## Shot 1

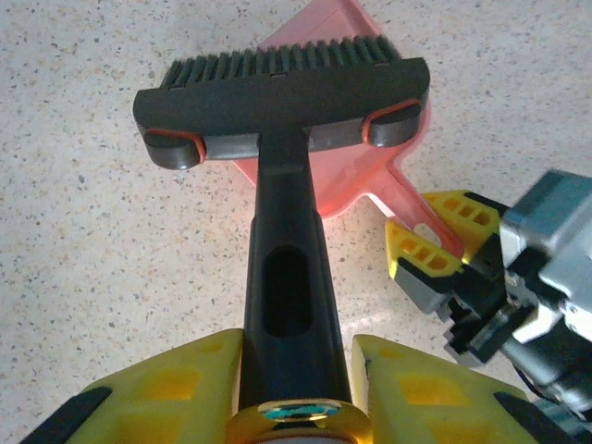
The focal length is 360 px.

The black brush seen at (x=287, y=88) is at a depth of 6.3 inches.
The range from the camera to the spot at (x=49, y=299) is 9.7 inches.
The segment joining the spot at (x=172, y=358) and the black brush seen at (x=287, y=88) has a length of 4.9 inches.
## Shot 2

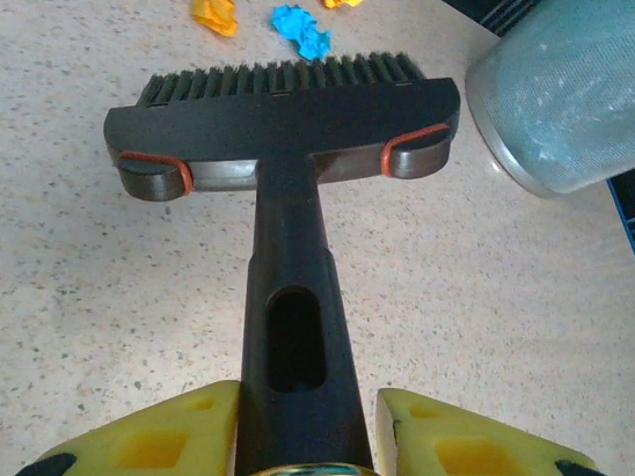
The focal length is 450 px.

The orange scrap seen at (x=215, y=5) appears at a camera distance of 13.7 inches.
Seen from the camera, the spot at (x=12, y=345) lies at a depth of 8.1 inches.
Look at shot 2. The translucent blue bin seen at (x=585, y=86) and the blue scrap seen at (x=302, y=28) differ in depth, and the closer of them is the blue scrap.
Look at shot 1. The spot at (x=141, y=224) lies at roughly 10.0 inches from the camera.
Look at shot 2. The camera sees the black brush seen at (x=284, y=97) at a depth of 6.3 inches.
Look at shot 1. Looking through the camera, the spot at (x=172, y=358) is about 3.0 inches away.
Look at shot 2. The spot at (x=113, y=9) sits 12.3 inches from the camera.
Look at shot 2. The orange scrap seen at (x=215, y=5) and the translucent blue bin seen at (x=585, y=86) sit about 14.6 inches from each other.
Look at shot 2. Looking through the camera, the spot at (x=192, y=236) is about 11.1 inches away.
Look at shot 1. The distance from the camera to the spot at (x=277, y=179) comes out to 4.8 inches.
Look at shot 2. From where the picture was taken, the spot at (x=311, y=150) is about 5.7 inches away.
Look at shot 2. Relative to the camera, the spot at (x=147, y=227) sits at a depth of 10.5 inches.
